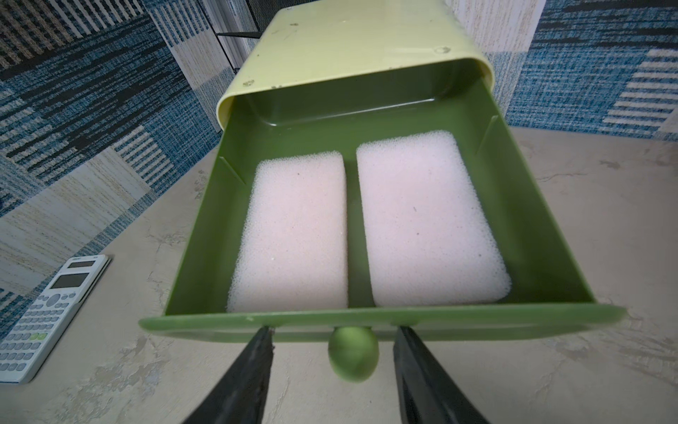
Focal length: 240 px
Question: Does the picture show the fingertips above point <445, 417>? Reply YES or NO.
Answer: YES.

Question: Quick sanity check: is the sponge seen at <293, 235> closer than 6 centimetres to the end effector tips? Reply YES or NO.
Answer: NO

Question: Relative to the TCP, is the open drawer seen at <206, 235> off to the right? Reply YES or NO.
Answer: NO

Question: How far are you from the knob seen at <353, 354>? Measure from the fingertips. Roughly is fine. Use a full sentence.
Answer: Right now, the knob seen at <353, 354> is 1 centimetre from the gripper tips.

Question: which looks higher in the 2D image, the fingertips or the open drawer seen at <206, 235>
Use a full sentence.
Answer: In the 2D image, the open drawer seen at <206, 235> appears higher than the fingertips.

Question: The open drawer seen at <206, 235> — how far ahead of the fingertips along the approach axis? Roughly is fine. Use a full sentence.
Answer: The gripper's remaining advance to be level with the open drawer seen at <206, 235> is 7 centimetres.

